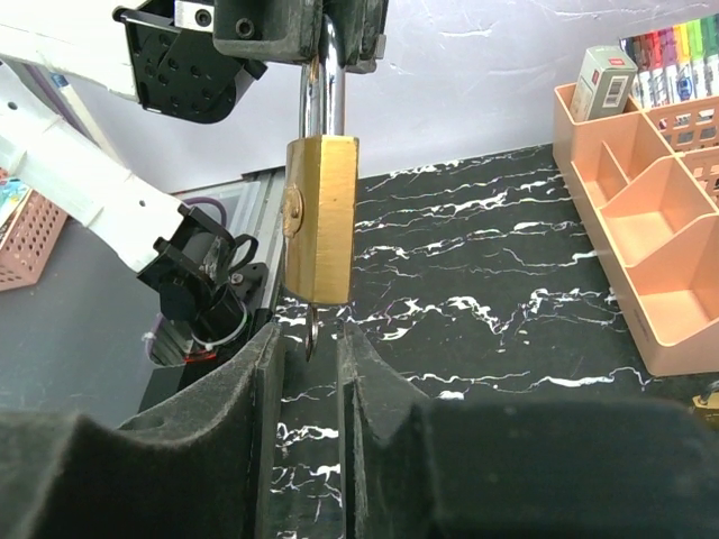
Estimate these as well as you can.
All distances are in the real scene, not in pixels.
The distance of point column 3, row 353 from point column 642, row 55 is about 84.8 cm.
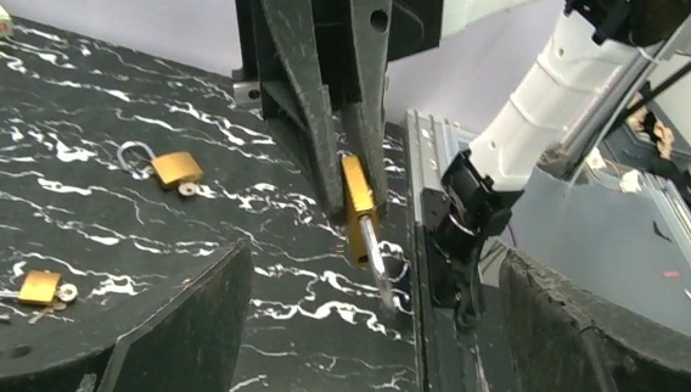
The distance of point column 259, row 59 from point column 477, row 329 is about 47.6 cm.
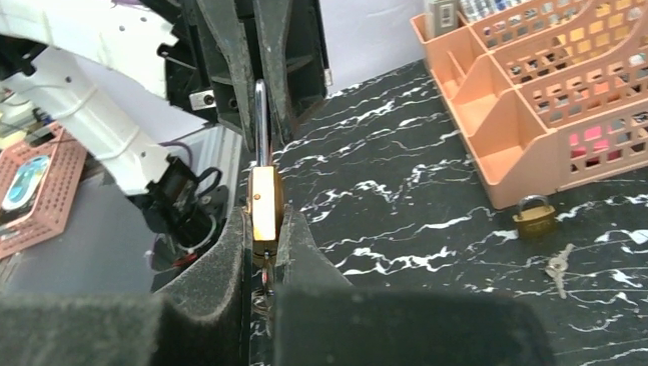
The distance of point column 154, row 52 from point column 268, row 219 is about 25.8 cm.
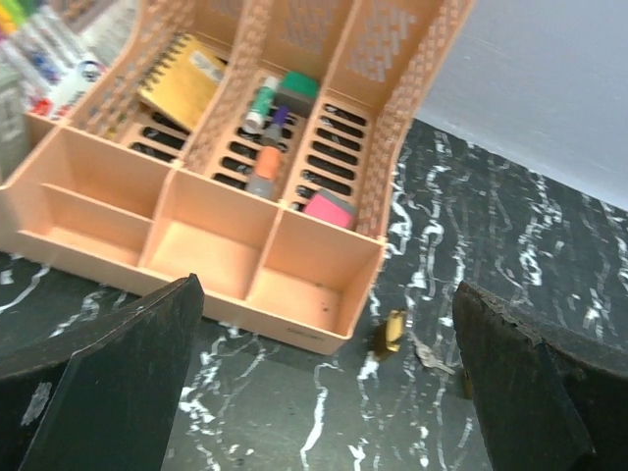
The distance of point column 599, row 312 from point column 78, row 216 is about 54.2 cm.
